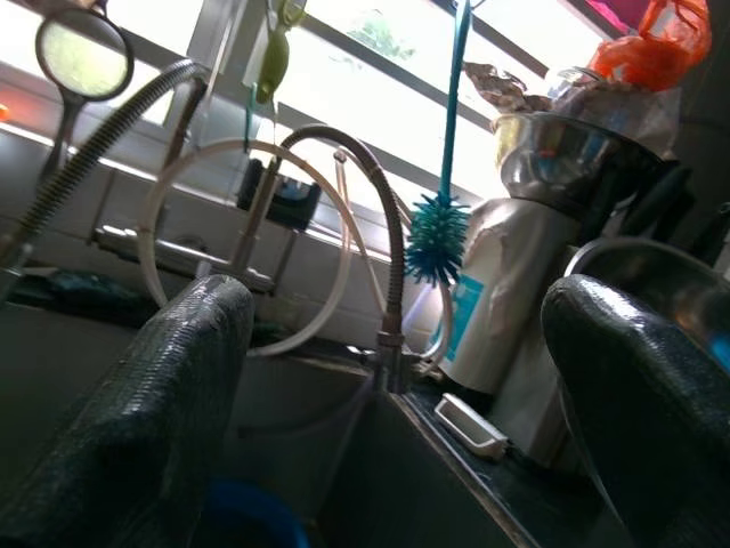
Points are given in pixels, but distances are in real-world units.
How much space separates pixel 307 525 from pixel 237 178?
1.434 ft

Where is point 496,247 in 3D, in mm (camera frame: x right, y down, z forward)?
(149, -28, 522)

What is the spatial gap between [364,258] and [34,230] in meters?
0.304

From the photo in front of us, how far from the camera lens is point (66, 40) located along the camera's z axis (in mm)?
427

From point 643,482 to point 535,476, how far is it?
16.71 inches

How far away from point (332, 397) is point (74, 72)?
0.436 m

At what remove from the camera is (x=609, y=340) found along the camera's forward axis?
0.075 metres

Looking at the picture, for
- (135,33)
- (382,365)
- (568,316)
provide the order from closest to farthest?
(568,316) < (382,365) < (135,33)

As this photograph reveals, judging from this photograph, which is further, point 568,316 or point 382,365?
point 382,365

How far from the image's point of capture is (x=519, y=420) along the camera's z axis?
1.554 feet

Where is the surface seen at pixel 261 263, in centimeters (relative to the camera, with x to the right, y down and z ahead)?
(-11.7, -0.9, 49.9)

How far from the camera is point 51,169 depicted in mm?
435

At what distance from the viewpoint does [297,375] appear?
1.719 feet

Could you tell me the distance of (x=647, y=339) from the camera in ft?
0.228

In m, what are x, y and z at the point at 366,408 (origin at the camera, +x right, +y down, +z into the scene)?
(-0.001, 0.167, 0.549)

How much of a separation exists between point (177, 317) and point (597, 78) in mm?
547

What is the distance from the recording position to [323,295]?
54.8 centimetres

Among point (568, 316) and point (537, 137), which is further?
point (537, 137)

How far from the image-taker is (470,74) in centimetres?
52.0

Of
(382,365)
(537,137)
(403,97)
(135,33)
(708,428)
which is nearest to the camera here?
(708,428)

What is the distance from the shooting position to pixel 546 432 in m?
0.454

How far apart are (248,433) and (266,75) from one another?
38.4 centimetres
